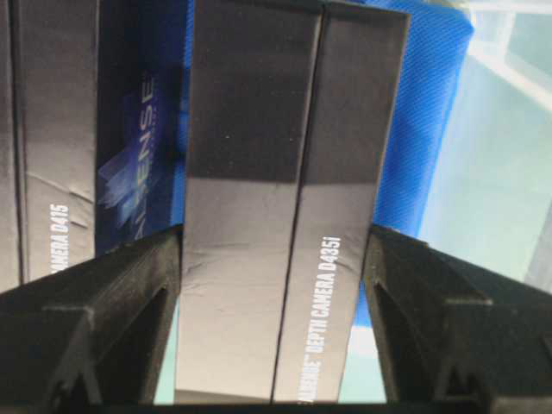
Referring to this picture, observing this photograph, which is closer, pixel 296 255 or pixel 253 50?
pixel 253 50

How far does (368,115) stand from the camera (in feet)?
0.446

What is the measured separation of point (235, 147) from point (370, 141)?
0.034m

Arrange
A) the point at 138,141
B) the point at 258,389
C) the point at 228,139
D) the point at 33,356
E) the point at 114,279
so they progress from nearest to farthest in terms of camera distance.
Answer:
the point at 33,356 → the point at 114,279 → the point at 228,139 → the point at 258,389 → the point at 138,141

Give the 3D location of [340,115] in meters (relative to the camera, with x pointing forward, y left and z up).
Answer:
(0.135, -0.016, 0.024)

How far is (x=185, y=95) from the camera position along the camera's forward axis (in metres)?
0.234

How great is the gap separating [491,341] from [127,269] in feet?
0.230

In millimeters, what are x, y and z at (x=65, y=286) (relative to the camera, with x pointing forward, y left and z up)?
(104, 38, -13)

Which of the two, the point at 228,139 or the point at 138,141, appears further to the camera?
the point at 138,141

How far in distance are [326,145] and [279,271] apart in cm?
3.7

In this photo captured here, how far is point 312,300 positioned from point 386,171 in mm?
89

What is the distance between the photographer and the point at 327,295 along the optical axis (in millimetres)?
156

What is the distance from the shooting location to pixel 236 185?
13.9 centimetres

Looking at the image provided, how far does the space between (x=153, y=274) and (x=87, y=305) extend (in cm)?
3.5

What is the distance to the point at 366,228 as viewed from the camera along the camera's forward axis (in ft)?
0.486

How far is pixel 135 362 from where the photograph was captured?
0.406ft

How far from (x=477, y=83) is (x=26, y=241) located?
6.15 inches

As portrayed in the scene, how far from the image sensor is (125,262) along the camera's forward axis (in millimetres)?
118

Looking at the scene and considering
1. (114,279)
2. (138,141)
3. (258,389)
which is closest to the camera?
(114,279)

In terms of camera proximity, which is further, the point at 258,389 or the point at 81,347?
the point at 258,389

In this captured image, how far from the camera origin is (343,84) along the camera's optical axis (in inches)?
5.20

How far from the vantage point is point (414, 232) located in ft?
0.775

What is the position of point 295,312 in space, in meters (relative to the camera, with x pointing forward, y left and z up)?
(0.157, -0.006, -0.027)
